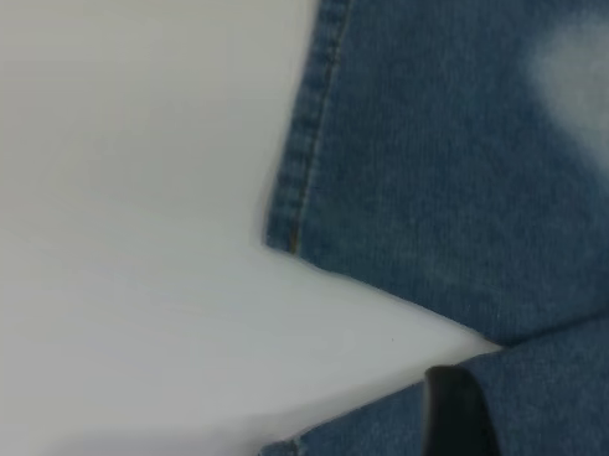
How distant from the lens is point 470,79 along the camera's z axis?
1.345 feet

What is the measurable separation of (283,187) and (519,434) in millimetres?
161

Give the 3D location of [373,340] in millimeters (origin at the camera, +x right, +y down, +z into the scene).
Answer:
(33, 54, 360)

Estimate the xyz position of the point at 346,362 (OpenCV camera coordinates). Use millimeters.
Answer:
(20, 63, 354)

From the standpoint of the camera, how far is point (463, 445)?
98 millimetres

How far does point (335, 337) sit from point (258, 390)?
0.145 ft

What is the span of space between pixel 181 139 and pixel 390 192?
0.107m

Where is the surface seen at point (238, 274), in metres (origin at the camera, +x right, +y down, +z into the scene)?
(-0.031, 0.022, 0.360)

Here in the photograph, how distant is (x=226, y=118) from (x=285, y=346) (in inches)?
4.71

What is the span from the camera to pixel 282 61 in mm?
402

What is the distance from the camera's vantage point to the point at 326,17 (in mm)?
414

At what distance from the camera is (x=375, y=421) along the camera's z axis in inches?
13.45

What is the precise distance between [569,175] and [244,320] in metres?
0.188

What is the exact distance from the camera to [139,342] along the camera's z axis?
1.123 ft

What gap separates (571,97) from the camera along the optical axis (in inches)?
16.42

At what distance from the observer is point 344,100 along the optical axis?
1.301 ft

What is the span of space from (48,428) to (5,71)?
0.171 meters

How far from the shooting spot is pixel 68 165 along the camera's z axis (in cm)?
36.4
